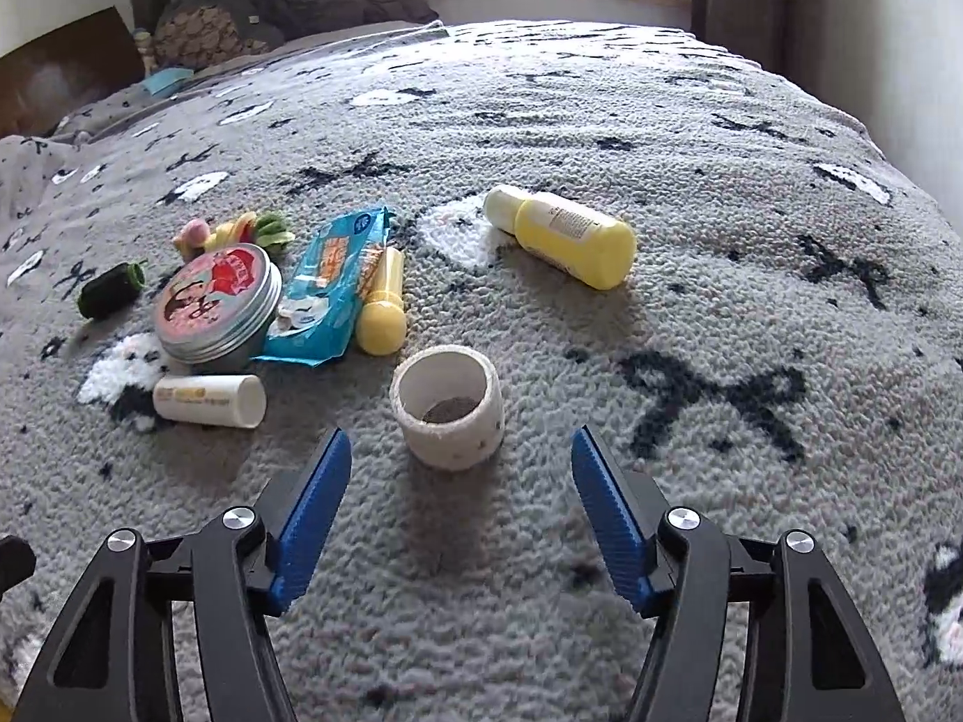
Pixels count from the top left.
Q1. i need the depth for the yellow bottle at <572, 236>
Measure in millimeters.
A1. Approx. 175mm

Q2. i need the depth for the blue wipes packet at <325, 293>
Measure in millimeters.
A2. Approx. 181mm

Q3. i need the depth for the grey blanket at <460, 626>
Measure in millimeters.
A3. Approx. 97mm

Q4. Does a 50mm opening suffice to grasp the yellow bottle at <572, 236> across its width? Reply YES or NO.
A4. YES

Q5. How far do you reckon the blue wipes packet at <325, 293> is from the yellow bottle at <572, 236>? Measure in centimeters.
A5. Approx. 10.9cm

